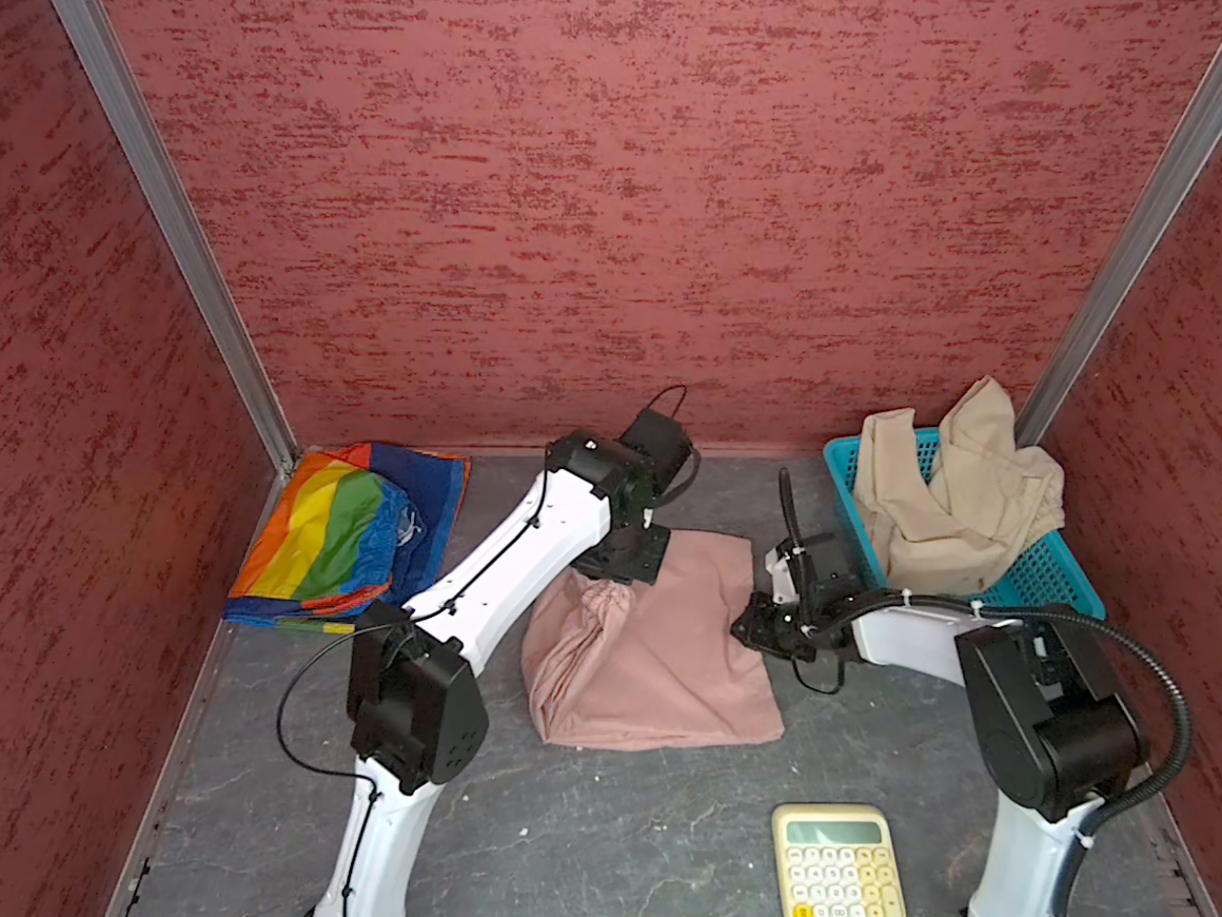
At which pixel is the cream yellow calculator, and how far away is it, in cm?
(836, 865), 81.6 cm
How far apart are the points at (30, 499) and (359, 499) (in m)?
0.416
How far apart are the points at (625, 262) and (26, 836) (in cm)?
90.7
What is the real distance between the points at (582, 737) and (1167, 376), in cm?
85.4
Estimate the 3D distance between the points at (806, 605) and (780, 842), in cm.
26.6
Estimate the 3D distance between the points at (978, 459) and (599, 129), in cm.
69.7
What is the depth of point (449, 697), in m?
0.517
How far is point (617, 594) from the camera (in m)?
0.852
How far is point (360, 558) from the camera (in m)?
1.066
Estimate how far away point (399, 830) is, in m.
0.599
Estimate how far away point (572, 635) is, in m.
0.894
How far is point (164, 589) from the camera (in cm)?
94.8
